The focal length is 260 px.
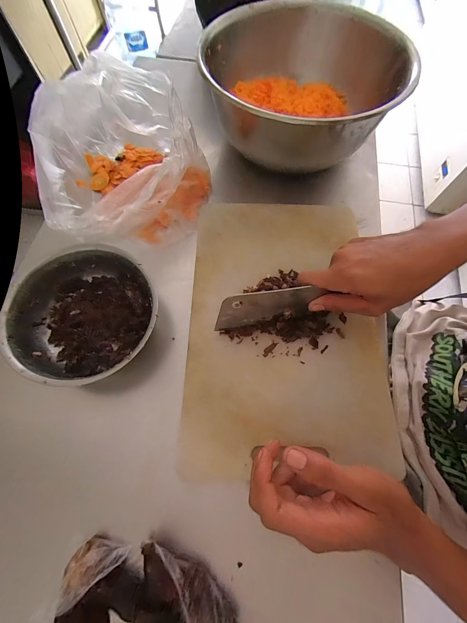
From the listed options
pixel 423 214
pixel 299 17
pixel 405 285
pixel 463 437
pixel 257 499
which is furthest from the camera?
pixel 423 214

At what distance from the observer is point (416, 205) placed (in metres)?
1.37

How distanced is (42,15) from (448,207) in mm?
2254

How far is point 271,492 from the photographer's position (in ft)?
0.66

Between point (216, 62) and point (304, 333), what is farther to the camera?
point (216, 62)

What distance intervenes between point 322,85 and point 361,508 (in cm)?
58.5

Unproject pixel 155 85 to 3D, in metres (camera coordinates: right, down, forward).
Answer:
(-0.113, -0.327, 0.381)

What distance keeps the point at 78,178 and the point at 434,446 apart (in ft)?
1.96

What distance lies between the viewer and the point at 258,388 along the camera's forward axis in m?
0.29

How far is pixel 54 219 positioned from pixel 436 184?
1627 mm

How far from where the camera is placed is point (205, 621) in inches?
8.39

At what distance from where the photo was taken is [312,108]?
1.400 feet

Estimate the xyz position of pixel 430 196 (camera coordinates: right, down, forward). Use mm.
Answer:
(988, -575, 1318)

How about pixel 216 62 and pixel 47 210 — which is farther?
pixel 216 62

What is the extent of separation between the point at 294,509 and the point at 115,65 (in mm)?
547

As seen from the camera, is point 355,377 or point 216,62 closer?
point 355,377

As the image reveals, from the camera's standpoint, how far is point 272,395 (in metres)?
0.29

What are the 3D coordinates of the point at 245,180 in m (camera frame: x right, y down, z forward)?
(0.021, -0.222, 0.445)

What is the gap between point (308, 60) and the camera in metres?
0.43

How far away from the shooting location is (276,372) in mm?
301

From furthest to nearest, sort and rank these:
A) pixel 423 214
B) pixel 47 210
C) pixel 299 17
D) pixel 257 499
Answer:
pixel 423 214, pixel 299 17, pixel 47 210, pixel 257 499

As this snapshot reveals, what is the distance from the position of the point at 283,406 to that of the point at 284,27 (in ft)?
1.81

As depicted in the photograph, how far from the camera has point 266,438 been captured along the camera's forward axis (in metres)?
0.28
